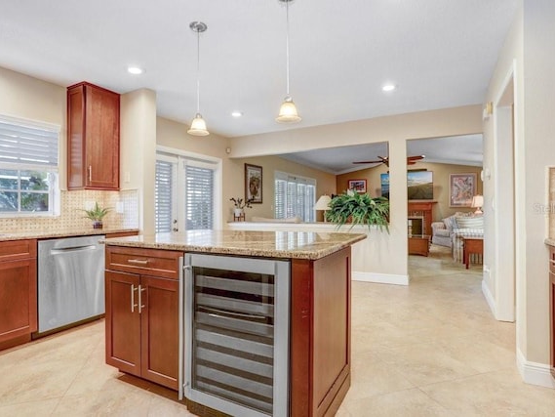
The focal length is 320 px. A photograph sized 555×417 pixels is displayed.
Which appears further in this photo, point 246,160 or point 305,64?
point 246,160

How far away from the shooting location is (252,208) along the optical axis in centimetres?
666

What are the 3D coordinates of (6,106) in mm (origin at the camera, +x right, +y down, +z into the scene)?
(-2568, -962, 3040)

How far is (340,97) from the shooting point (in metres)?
3.94

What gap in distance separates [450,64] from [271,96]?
1947 mm

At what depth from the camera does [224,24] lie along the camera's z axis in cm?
240

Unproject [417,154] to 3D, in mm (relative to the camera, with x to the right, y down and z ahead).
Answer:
(3764, -1437, 8536)

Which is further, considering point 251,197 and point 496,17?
point 251,197

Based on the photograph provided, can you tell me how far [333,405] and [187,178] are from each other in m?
4.24

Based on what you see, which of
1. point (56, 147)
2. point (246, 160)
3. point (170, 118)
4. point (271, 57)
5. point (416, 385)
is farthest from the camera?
point (246, 160)

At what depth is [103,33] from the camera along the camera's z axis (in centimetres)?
250

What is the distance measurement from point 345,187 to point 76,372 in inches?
397

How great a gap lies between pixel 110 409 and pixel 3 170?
2.61 m

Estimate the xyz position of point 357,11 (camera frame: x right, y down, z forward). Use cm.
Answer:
(56, -138, 223)

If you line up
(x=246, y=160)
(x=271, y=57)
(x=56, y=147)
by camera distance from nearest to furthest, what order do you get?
(x=271, y=57), (x=56, y=147), (x=246, y=160)

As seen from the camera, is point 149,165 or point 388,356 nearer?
point 388,356

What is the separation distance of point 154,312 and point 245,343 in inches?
24.7

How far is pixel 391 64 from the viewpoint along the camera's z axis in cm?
308

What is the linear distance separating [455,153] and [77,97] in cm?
825

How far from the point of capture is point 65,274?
2.89 m

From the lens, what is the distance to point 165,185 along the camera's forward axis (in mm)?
4829

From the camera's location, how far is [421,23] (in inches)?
94.1

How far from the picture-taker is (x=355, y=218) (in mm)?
4814
